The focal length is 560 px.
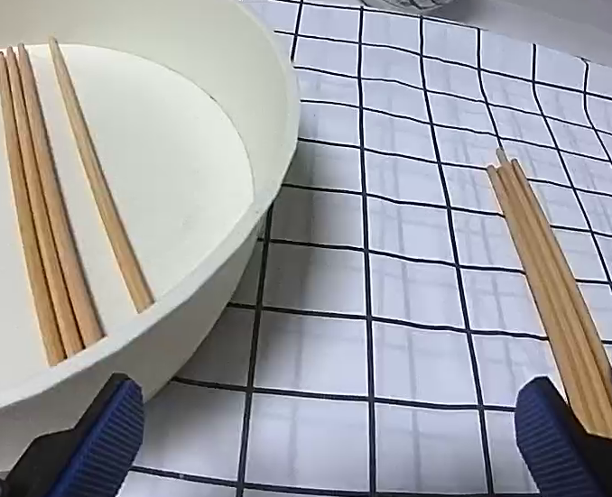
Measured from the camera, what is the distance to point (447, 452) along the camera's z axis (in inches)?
7.93

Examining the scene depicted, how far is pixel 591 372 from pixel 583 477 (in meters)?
0.176

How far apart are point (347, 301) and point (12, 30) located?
264 mm

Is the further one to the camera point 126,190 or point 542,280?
point 542,280

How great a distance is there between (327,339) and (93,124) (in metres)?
0.160

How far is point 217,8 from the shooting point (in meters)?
0.257

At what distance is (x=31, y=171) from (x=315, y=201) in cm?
14.1

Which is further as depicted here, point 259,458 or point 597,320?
point 597,320

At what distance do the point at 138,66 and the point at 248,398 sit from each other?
20.3 cm

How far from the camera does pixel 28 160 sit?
23.3cm

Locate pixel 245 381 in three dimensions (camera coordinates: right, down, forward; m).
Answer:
(-0.024, 0.052, 0.211)

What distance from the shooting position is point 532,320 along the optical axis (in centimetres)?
25.1

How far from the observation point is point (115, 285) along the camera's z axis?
0.202 metres

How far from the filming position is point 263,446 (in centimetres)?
19.4

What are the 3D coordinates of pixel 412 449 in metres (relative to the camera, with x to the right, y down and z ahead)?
(0.040, 0.078, 0.200)

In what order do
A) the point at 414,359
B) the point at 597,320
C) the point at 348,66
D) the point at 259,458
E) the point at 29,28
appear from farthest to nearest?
1. the point at 348,66
2. the point at 29,28
3. the point at 597,320
4. the point at 414,359
5. the point at 259,458

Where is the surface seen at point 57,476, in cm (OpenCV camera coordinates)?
(-4.1, 3.7, 7.8)

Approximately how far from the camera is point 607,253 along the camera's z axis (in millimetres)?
291

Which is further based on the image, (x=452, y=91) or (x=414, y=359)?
(x=452, y=91)

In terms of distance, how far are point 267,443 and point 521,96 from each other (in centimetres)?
32.3

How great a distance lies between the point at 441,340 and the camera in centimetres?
23.7

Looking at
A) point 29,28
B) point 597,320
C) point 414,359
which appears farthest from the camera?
point 29,28

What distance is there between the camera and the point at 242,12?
9.64 inches
